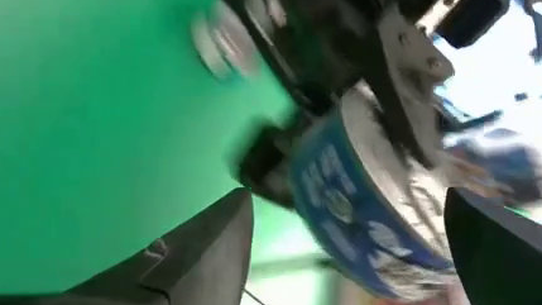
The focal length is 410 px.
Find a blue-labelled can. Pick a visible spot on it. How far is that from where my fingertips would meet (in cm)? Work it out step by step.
Where the fingertips would meet: pixel (360, 209), depth ≈ 10.9 cm
Blue-labelled can: pixel (368, 196), depth ≈ 13.2 cm
Ahead = object depth - fingertip depth = 13.2 - 10.9 = 2.3 cm
Right of the fingertips ≈ 0.5 cm
Down from the fingertips ≈ 0.0 cm
Distance = sqrt(ahead^2 + right^2 + down^2) = sqrt(2.3^2 + 0.5^2 + 0.0^2) = 2.4 cm
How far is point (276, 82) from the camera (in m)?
0.639
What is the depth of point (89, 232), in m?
0.282
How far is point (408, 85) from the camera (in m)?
0.188
